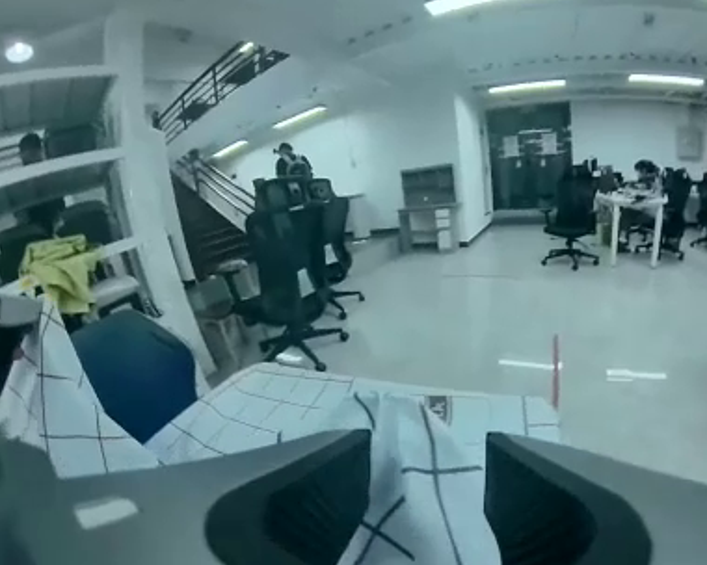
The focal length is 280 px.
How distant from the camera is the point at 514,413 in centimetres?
33.1

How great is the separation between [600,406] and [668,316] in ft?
3.928

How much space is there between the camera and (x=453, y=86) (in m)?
3.393

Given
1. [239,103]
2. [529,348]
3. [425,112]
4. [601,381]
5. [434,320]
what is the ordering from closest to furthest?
1. [601,381]
2. [529,348]
3. [434,320]
4. [425,112]
5. [239,103]

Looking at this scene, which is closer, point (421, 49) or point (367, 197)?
point (421, 49)

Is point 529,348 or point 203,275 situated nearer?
point 529,348

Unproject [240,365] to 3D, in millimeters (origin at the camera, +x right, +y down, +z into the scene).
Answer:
(-825, 578, 2009)

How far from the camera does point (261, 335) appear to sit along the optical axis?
2.378 metres

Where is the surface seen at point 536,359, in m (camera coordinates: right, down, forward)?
(1.004, 0.436, 1.307)

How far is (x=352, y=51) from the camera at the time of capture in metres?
2.901

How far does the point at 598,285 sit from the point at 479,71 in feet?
12.636

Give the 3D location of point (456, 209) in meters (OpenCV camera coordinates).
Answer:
(1.470, -1.104, 3.867)

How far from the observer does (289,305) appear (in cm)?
161.9

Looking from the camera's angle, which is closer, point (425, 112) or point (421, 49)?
point (421, 49)

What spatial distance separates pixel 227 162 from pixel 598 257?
7092 millimetres

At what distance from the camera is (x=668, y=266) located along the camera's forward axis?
5.999 ft

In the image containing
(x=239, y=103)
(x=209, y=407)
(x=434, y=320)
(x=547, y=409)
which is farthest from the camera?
(x=239, y=103)

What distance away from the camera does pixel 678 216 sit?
1.870 meters

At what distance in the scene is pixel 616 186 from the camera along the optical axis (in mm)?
2333

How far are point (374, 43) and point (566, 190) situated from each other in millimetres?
2771

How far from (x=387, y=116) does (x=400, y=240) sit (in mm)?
1972

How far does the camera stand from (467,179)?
3.943m

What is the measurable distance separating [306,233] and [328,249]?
28.94 inches
